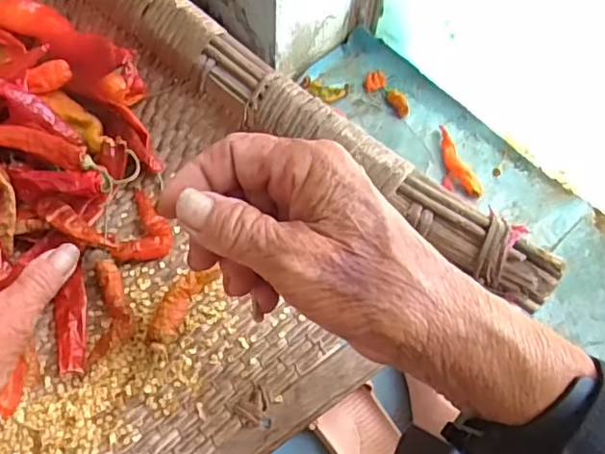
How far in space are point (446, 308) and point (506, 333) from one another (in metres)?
0.022

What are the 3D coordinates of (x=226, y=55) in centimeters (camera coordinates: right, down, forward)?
(-4.9, -11.1, 35.9)

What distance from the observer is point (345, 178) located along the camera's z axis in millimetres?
208

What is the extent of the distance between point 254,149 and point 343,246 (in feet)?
0.186

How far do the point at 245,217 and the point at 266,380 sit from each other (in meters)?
0.129

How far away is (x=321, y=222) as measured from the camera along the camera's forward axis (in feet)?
0.667

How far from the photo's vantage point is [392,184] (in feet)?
1.075

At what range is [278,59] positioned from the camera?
89.0 centimetres

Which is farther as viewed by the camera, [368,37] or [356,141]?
[368,37]

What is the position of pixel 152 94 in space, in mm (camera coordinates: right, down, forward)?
(-106, -93, 391)

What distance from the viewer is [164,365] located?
31.6 centimetres

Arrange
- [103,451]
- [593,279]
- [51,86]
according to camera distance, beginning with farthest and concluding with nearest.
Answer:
[593,279], [51,86], [103,451]

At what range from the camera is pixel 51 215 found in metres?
0.341

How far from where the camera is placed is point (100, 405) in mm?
306

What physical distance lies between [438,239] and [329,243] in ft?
0.465

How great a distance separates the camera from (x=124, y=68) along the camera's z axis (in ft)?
1.142

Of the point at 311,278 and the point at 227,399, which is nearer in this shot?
the point at 311,278

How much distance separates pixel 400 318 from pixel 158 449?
166 mm

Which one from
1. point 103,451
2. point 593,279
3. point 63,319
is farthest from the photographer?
point 593,279

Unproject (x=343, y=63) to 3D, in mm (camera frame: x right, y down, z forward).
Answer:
(73, -289, 1001)

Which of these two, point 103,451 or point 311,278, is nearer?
point 311,278

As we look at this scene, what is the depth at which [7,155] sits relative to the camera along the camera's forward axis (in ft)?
1.196

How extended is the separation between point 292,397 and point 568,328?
617mm
